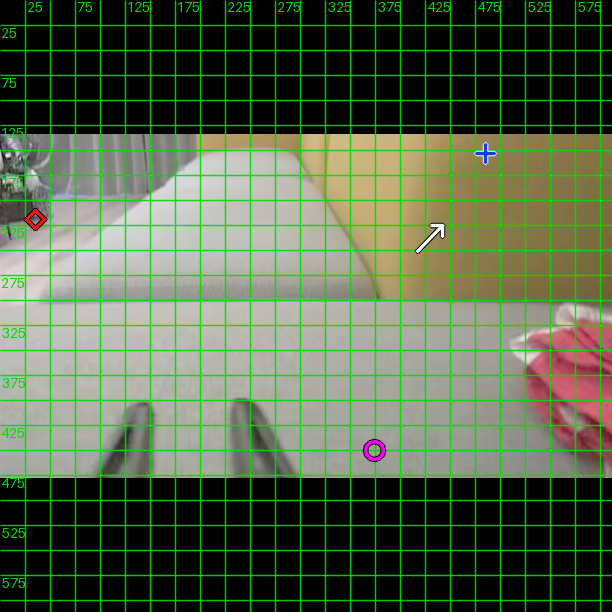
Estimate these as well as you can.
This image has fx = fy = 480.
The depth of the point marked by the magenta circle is 32.4 centimetres.
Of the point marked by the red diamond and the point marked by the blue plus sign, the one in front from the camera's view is the point marked by the blue plus sign.
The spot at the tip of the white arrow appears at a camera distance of 71.4 centimetres.
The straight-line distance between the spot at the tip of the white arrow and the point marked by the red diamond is 295.4 centimetres.
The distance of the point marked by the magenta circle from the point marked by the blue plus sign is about 47.7 centimetres.
